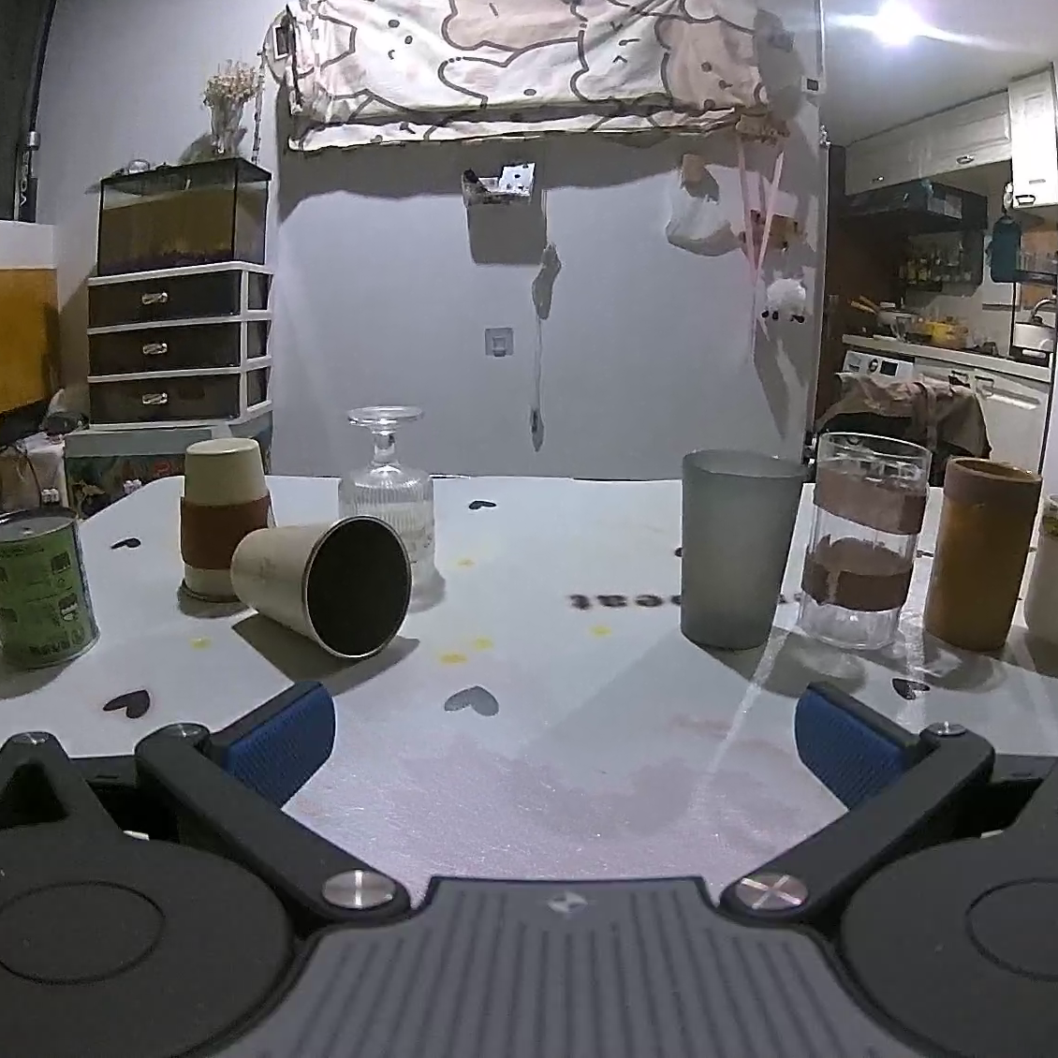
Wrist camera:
Input: When swapping the tall brown tumbler at 990,506 and the paper cup at 334,582, which object travels toward the left of the frame: the tall brown tumbler at 990,506 or the paper cup at 334,582?
Output: the tall brown tumbler
Input: Where should a highlight box go to cover the tall brown tumbler at 990,506, right or left?
Output: right
Input: Suppose the grey cup at 741,502 and the paper cup at 334,582 switched positions. On which side of the paper cup at 334,582 would the grey cup at 741,502 then be, left or right?
Output: left
